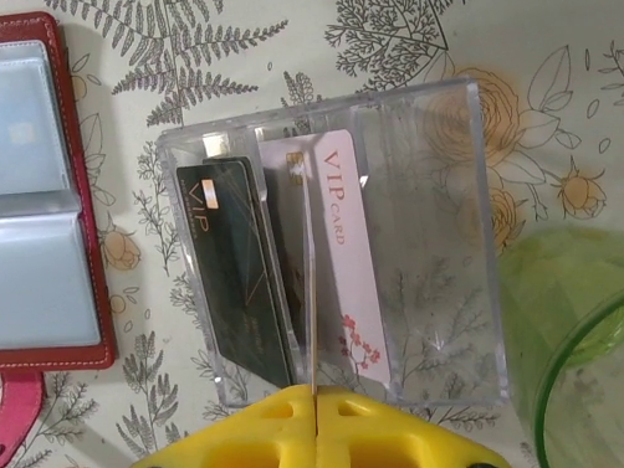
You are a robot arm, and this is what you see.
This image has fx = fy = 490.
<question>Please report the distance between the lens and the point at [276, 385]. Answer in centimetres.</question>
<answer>around 18.0 centimetres</answer>
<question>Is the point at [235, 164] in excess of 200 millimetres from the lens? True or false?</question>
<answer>false</answer>
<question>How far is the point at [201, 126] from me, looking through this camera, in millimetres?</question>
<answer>around 201 millimetres</answer>
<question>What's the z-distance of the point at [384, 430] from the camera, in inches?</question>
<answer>around 2.8 inches</answer>
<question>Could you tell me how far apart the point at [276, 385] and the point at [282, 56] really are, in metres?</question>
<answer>around 0.128 metres</answer>
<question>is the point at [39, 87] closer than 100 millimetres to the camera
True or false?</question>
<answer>false</answer>
